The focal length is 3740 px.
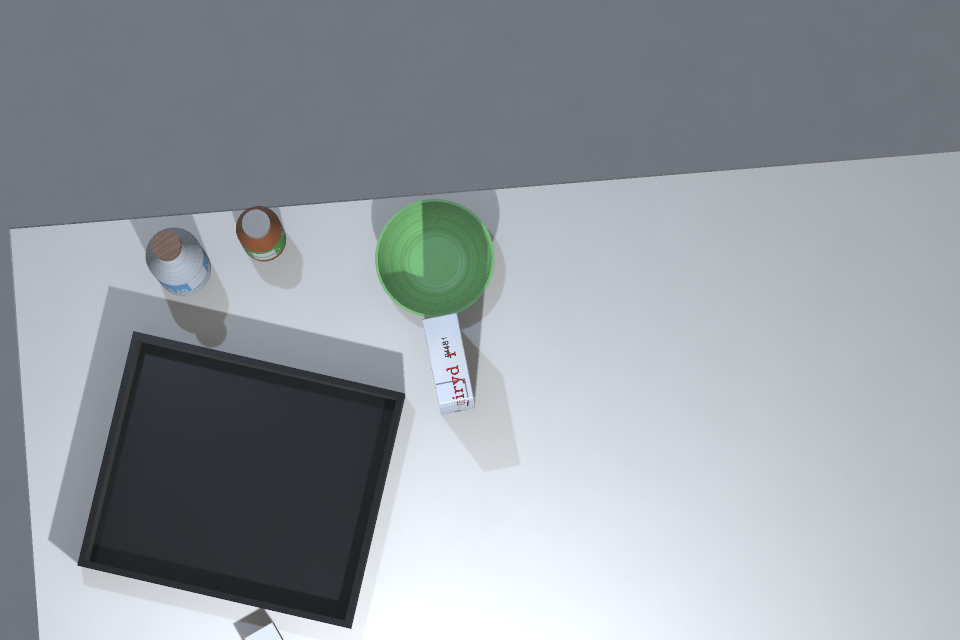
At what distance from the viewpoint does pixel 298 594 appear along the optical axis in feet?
13.407

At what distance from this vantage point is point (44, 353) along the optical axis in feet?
13.501

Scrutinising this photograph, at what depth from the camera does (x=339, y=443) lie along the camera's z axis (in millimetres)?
4102

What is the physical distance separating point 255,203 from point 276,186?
0.036 meters

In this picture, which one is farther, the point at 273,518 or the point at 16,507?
the point at 16,507

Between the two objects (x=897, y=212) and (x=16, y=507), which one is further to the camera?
(x=16, y=507)

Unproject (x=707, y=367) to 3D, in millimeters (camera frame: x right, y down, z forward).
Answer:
(250, 52, 4112)

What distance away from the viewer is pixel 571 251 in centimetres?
412.4

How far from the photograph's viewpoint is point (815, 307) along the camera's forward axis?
162.12 inches

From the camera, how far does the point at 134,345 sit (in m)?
4.070

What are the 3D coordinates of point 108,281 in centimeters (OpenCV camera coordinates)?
(-40.9, -4.2, 412.3)

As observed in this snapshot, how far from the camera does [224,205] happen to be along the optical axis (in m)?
5.037

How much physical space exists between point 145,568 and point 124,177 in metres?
1.065

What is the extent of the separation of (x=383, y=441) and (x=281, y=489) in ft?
0.405

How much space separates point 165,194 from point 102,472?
1037 millimetres

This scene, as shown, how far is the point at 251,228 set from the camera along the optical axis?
13.059ft
